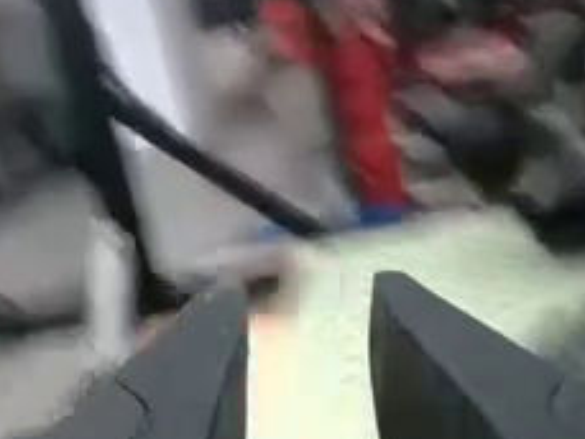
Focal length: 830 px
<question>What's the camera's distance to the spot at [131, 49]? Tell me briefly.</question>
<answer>4.50 m.</answer>
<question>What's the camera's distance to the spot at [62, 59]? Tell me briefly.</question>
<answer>0.79 m.</answer>
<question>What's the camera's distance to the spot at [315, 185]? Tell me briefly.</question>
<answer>3.15 m.</answer>
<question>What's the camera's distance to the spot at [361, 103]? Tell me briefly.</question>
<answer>2.91 m.</answer>
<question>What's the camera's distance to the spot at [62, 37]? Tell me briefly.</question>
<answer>0.78 m.</answer>
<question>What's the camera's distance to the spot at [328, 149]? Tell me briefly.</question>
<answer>3.05 m.</answer>
